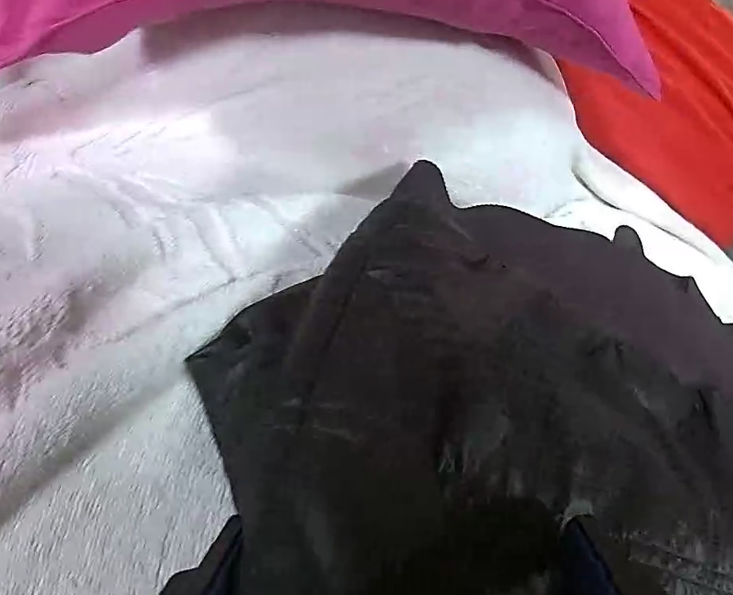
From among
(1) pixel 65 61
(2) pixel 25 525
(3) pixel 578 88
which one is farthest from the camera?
(3) pixel 578 88

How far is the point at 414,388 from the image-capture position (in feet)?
0.414

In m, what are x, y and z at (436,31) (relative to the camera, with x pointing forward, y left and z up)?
(0.238, -0.034, 0.149)

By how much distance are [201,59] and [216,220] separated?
87 mm

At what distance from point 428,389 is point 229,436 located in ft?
0.192

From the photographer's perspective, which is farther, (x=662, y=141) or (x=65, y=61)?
(x=662, y=141)

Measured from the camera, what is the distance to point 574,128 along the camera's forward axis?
12.49 inches

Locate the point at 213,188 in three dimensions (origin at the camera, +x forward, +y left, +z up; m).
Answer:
(0.216, 0.071, 0.052)

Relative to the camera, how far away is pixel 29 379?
0.126m

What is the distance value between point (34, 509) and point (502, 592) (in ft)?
0.419

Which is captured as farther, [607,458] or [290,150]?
[290,150]

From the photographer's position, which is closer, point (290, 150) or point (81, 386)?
point (81, 386)

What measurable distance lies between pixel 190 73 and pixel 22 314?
0.449 feet

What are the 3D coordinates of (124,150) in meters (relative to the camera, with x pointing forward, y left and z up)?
(0.209, 0.117, 0.076)

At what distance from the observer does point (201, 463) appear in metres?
0.134

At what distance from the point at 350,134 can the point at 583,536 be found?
0.207 m

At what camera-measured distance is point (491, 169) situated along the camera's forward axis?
267 mm

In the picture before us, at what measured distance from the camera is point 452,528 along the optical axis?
102 millimetres

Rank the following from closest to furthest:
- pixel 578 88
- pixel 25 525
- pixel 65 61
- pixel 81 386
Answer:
pixel 25 525, pixel 81 386, pixel 65 61, pixel 578 88

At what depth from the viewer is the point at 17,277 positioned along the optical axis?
0.148 m

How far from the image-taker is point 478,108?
0.255 m

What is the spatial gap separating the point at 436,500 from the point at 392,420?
0.023m

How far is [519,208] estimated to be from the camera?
0.286 meters
